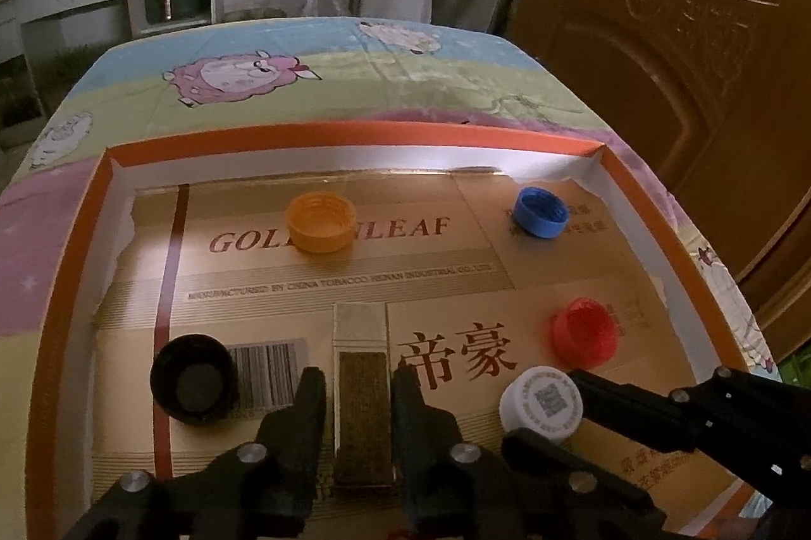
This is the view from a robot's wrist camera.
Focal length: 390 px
- Which side should I shove the cartoon-sheep cloth at (240, 77) from, right or left, so it slides out of the frame across the more distant side edge?
= left
- If the image is covered over from the top downward, is the orange cap at (321, 220) hidden before the black cap at (194, 379)?
= yes
